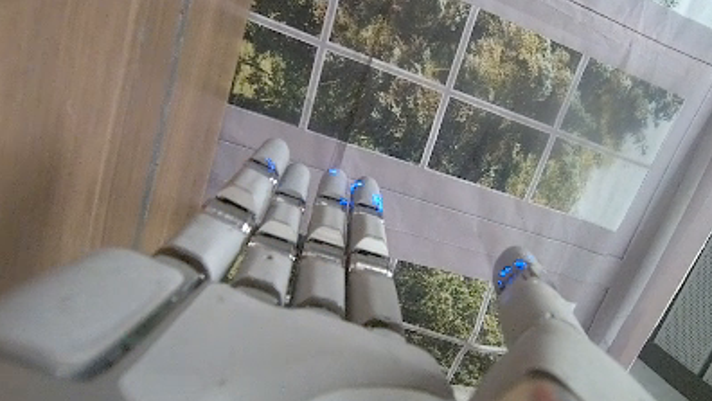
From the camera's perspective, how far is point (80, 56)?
201 mm

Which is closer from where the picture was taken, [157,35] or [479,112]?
[157,35]

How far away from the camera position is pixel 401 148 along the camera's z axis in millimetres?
627

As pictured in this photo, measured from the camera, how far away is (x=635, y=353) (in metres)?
0.755

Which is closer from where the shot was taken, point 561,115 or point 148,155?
point 148,155

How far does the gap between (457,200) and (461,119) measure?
0.122 m

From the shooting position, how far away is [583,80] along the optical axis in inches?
24.50

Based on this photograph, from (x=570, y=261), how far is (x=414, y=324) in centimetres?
30.7

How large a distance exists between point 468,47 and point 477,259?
1.065ft

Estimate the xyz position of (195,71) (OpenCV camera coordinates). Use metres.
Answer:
(-0.147, -0.110, 0.386)

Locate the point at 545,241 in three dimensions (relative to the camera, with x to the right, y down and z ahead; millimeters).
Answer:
(342, 69, 699)

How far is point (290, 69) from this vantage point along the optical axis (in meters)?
0.581

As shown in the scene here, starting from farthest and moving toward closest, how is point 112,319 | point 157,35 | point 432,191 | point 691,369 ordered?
point 691,369 > point 432,191 > point 157,35 > point 112,319

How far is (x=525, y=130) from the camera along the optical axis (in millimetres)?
638

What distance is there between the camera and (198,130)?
18.09 inches

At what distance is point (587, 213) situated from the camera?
0.689 metres

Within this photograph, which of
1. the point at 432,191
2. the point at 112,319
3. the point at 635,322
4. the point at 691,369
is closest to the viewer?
the point at 112,319

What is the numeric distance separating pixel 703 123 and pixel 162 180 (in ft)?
2.697

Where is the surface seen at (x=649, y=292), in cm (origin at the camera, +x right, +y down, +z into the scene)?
(55.8, 16.1, 72.4)

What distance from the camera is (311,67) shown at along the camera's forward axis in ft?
1.912

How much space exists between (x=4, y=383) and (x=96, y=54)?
0.669ft

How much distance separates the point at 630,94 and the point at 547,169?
0.168 meters
